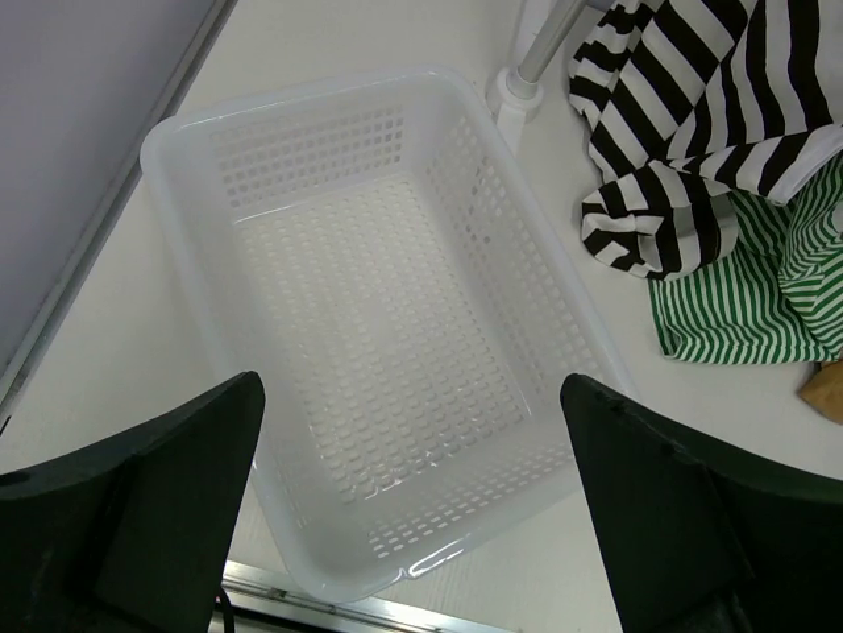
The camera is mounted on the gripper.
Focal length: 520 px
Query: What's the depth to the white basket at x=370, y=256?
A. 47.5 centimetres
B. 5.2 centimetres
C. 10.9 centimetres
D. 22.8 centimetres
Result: A
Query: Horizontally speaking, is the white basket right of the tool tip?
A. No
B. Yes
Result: A
